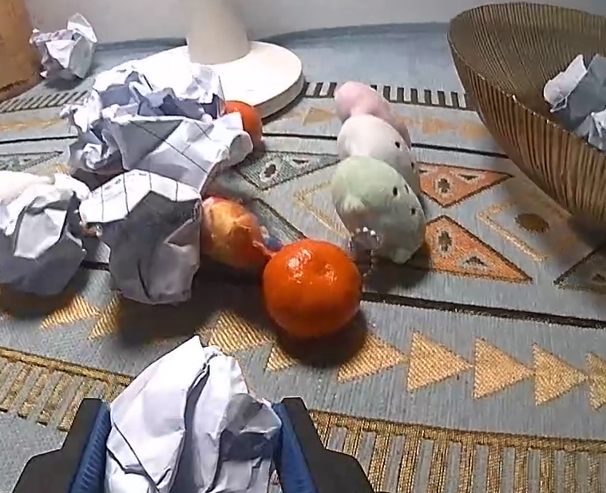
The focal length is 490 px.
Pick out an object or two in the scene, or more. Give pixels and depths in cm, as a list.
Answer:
- crumpled paper ball [190,452]: 9.5 cm
- rug [541,424]: 16.3 cm

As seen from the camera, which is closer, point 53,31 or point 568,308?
point 568,308

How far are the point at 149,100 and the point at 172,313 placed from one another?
98 millimetres

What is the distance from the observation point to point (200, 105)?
22.3cm

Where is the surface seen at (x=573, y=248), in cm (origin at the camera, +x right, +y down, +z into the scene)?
(14.5, -0.2, 23.2)

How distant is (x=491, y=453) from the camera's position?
156mm

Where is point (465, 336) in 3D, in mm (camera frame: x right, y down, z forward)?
(68, 35, 195)

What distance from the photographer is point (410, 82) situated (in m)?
0.38

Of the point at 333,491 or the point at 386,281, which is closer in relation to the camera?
the point at 333,491

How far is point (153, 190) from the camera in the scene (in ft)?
0.58

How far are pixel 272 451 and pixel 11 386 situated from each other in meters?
0.14

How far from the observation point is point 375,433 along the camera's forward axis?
16.4cm

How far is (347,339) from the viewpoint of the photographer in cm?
19.5

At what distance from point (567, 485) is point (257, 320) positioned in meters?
0.14

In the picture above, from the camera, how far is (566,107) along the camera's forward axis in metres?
0.28

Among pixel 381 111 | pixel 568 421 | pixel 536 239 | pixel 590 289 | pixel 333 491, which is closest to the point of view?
pixel 333 491

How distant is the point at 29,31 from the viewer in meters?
0.41

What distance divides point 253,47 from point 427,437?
345mm
